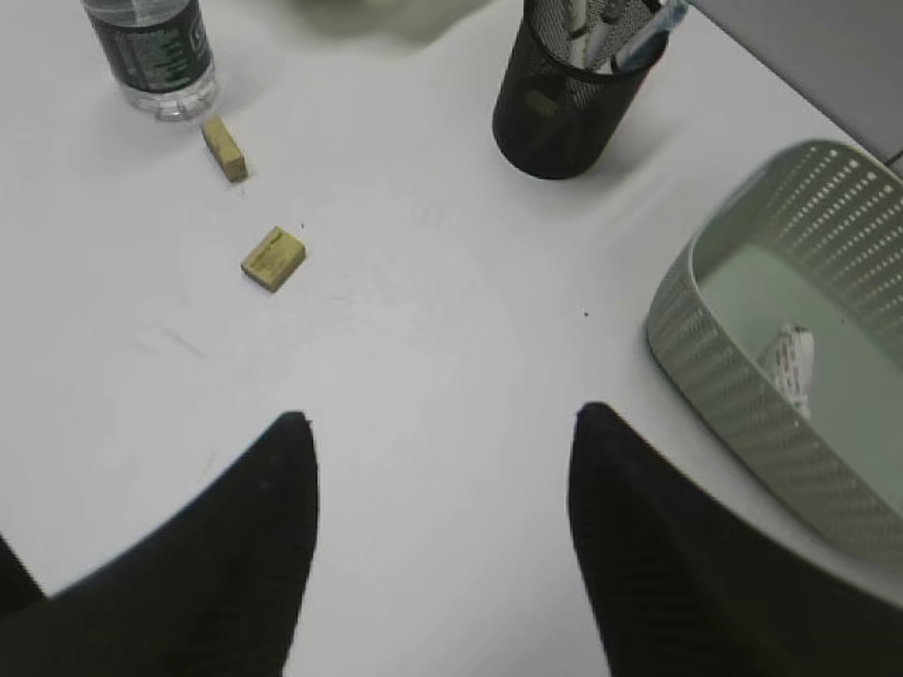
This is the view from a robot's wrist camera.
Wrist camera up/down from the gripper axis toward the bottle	Up.
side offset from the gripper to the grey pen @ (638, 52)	Right: 4 in.
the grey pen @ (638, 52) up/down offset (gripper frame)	Up: 2 in.
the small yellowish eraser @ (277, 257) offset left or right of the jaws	Left: 4 in.
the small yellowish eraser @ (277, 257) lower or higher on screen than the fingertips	Higher.
